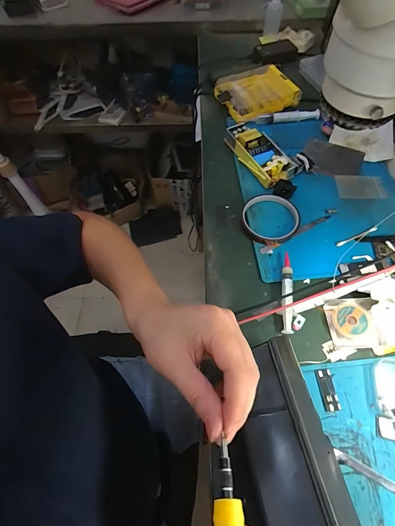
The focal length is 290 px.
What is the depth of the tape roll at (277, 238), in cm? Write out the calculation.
Edges: (241, 220), (300, 220)
Physical size ≈ 8.9 cm
Size in pixels = 300 - 241 = 59 px
Depth = focal length · physical size / size in pixels = 290 · 8.9 / 59 = 43.7 cm
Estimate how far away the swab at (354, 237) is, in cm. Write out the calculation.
Edges: (336, 246), (377, 228)
Physical size ≈ 6.6 cm
Size in pixels = √((377 - 336)² + (246 - 228)²) = 45 px
Depth = focal length · physical size / size in pixels = 290 · 6.6 / 45 = 42.5 cm
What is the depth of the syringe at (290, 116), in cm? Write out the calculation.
Edges: (253, 119), (320, 114)
Physical size ≈ 12.7 cm
Size in pixels = √((320 - 253)² + (119 - 114)²) = 67 px
Depth = focal length · physical size / size in pixels = 290 · 12.7 / 67 = 55.0 cm
